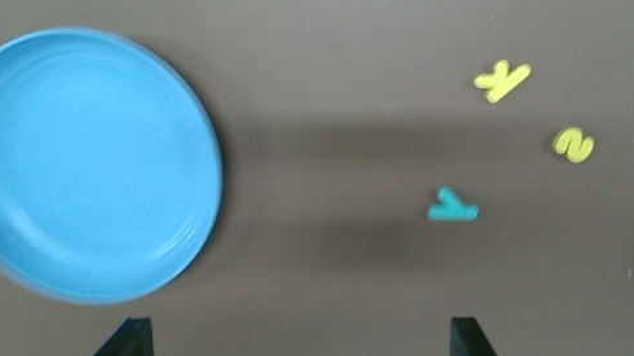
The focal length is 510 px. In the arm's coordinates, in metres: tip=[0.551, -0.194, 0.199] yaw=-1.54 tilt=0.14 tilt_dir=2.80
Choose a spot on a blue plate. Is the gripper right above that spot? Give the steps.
Blue plate: pixel (80, 155)
Where the gripper would land: (335, 160)
Offset right in the image ~ -0.187 m
Offset up in the image ~ 0.008 m
Image right, in the arm's axes = (cos(yaw), sin(yaw)) = (cos(-1.54), sin(-1.54)) = (0.031, -1.000)
Image up, in the arm's axes = (-sin(yaw), cos(yaw)) = (1.000, 0.031)
Move = offset right * image right + offset up * image up = -0.187 * (0.031, -1.000) + 0.008 * (1.000, 0.031) = (0.002, 0.187) m
New position = tip + move = (0.551, -0.194) + (0.002, 0.187) = (0.553, -0.007) m
Length of the move = sqrt(0.002**2 + 0.187**2) = 0.187 m
Lined up (within 0.02 m)? 0.187 >= 0.02, so no
